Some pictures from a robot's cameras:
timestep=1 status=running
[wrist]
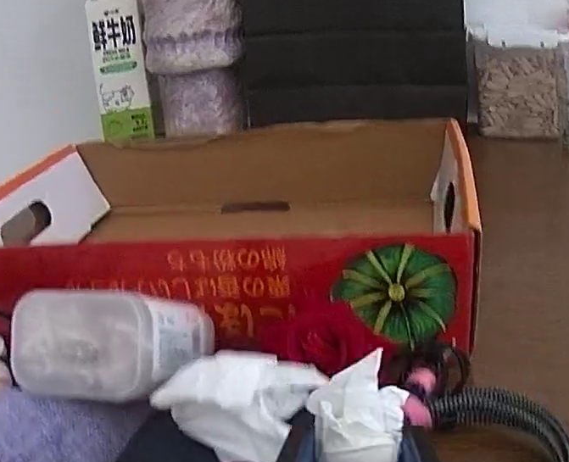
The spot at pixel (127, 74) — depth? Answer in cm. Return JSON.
{"result_cm": 82.1}

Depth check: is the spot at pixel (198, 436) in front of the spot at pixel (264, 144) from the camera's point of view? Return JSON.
{"result": true}

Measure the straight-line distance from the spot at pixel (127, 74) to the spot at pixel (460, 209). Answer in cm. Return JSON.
{"result_cm": 61.3}

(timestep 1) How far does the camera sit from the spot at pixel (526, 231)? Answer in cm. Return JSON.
{"result_cm": 45.6}

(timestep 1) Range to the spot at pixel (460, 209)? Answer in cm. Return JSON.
{"result_cm": 33.0}

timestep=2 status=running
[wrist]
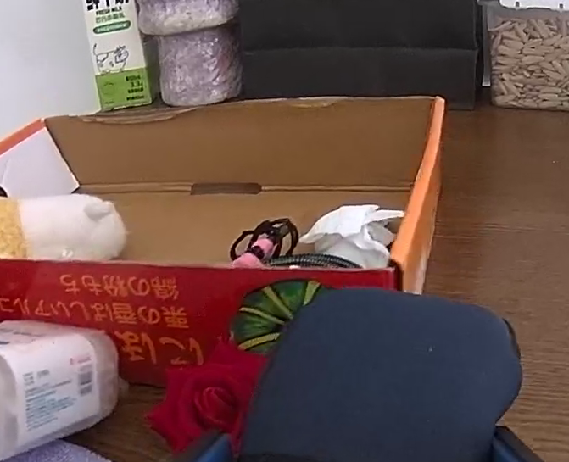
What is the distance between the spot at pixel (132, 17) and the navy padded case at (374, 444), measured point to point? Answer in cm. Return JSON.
{"result_cm": 74.3}

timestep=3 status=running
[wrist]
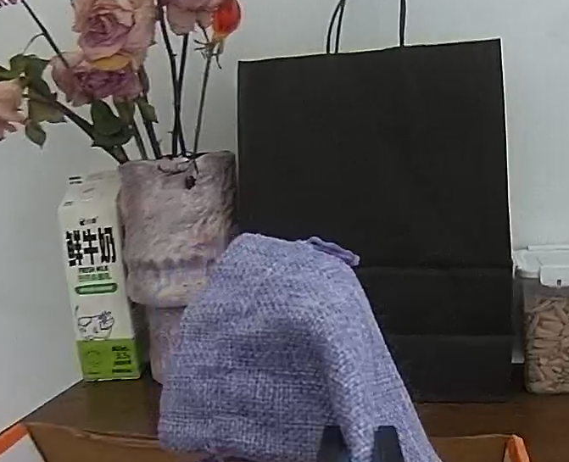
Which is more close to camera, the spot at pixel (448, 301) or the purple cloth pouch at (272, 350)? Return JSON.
{"result": "purple cloth pouch at (272, 350)"}

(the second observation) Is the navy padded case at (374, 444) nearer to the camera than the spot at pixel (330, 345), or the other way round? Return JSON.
{"result": "navy padded case at (374, 444)"}

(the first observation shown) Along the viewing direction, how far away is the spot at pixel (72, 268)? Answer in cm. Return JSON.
{"result_cm": 32.5}

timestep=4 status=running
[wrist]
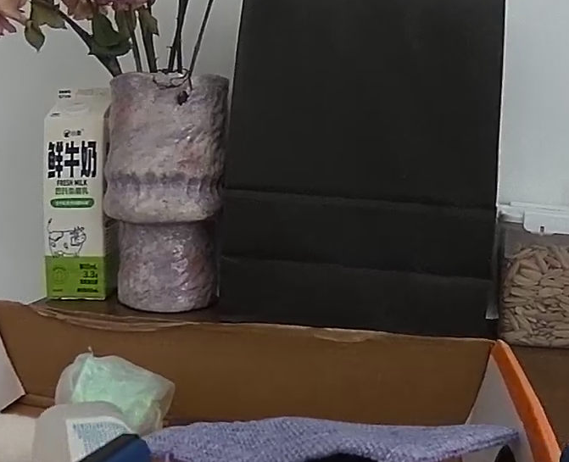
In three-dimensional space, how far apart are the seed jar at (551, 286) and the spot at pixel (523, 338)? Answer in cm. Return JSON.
{"result_cm": 5.6}

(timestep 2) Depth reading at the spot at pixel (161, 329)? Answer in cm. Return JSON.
{"result_cm": 27.2}

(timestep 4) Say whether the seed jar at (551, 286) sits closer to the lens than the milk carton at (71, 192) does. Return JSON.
{"result": true}

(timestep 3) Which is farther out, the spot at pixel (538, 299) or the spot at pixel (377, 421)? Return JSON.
{"result": "spot at pixel (538, 299)"}

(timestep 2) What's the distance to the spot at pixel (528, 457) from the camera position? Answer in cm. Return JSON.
{"result_cm": 10.5}

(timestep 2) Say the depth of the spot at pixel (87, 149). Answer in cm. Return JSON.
{"result_cm": 52.2}

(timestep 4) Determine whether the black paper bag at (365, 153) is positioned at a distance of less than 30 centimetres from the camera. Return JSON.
{"result": false}

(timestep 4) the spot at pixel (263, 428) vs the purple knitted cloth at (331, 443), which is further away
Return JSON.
{"result": "spot at pixel (263, 428)"}

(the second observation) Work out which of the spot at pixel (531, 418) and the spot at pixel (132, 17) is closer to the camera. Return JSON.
{"result": "spot at pixel (531, 418)"}

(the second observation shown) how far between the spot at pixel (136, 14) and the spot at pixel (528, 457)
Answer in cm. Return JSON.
{"result_cm": 76.5}

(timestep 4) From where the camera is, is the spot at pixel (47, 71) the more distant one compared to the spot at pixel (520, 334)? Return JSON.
{"result": true}

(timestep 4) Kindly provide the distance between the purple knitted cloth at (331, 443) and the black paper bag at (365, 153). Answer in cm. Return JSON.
{"result_cm": 39.6}

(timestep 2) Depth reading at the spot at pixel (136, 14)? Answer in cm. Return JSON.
{"result_cm": 75.9}

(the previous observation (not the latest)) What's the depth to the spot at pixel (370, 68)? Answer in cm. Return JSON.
{"result_cm": 57.4}

